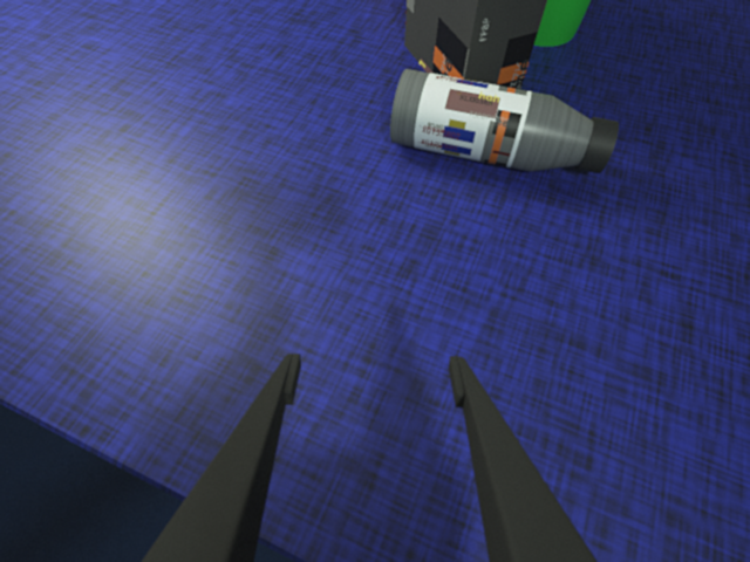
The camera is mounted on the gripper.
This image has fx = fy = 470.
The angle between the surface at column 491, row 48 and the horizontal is 90°.
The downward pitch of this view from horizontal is 58°.
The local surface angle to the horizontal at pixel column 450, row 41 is 90°.
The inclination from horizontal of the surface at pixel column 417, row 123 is 71°.
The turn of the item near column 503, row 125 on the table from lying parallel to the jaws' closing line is 16°.
